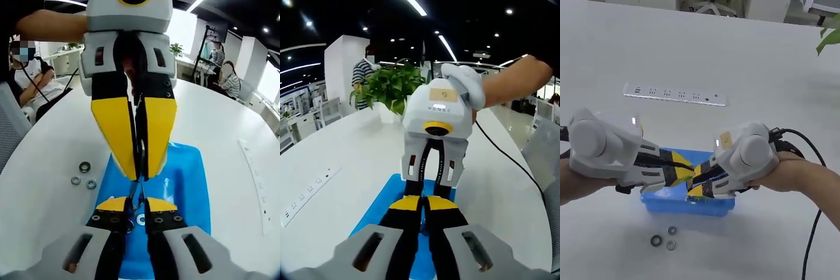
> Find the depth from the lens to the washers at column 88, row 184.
6.4 inches, roughly.
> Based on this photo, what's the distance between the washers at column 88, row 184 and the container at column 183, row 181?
roughly 5.8 inches
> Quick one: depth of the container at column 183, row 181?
It's roughly 7.0 inches from the lens.
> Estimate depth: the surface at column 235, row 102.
Somewhere near 22.8 inches.
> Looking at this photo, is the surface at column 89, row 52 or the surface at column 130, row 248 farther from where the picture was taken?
The surface at column 130, row 248 is deeper.
